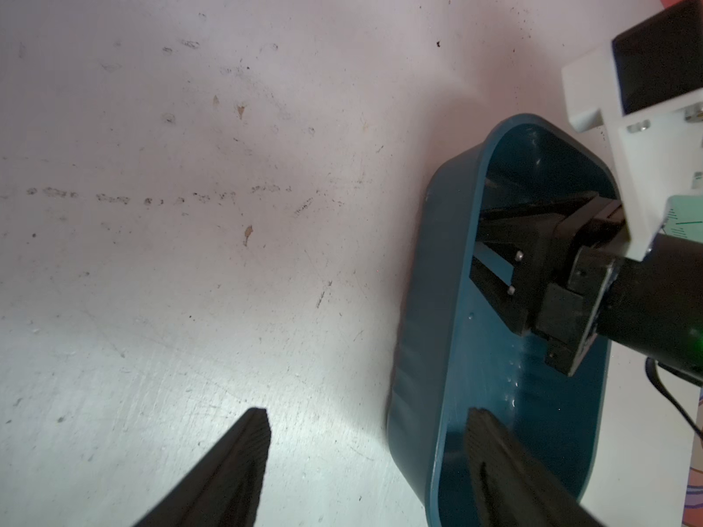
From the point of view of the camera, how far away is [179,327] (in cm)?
15.4

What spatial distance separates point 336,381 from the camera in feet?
0.630

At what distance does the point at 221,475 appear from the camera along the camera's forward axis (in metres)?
0.070

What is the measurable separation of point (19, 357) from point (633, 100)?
279mm

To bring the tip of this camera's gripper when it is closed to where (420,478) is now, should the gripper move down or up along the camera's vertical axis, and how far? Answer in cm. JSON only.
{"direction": "down", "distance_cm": 5.8}

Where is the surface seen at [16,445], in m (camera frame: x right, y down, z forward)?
(-0.141, 0.072, 0.132)

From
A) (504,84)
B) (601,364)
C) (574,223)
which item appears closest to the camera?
(574,223)

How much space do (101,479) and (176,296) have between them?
0.084 meters

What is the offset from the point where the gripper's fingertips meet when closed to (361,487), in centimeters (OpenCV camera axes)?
(0.3, 9.4, 10.7)

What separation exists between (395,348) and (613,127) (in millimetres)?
166

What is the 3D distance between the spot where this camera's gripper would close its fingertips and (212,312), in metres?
0.104

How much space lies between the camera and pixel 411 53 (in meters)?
0.206

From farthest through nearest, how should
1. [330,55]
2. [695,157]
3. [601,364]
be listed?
[601,364] → [330,55] → [695,157]

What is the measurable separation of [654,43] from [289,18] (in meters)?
0.175

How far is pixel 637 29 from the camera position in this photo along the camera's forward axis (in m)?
0.114

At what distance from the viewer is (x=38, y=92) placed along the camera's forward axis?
0.129 m

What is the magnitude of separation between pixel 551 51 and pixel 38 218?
39.7 cm

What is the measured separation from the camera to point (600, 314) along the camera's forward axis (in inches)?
5.98

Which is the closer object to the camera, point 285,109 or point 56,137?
point 56,137

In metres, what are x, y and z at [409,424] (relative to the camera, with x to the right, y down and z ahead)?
(0.035, 0.089, 0.175)

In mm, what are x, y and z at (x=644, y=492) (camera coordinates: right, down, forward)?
(406, 296, 392)

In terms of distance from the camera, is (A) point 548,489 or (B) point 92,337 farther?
(B) point 92,337

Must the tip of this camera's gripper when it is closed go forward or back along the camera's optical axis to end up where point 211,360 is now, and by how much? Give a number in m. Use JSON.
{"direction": "forward", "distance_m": 0.065}

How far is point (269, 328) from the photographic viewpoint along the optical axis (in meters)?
0.173

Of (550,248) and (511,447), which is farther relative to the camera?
(550,248)

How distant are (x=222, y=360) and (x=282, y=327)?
3.5 centimetres

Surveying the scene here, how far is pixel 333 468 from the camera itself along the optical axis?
194 millimetres
